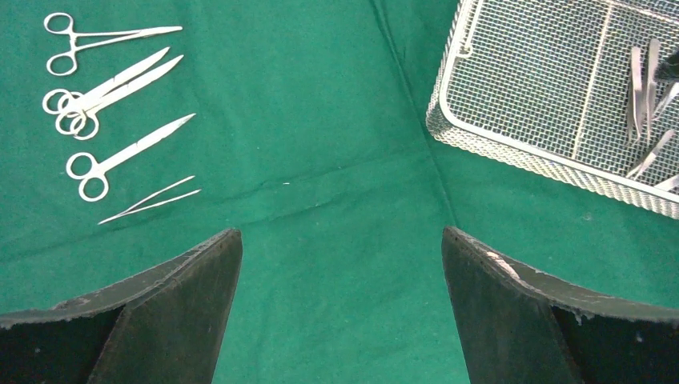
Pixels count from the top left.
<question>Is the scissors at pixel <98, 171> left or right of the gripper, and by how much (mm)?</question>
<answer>left by 244 millimeters</answer>
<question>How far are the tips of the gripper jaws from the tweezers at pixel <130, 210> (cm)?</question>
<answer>28.3 centimeters</answer>
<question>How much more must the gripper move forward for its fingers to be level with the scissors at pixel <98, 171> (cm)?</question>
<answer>15.6 centimeters</answer>
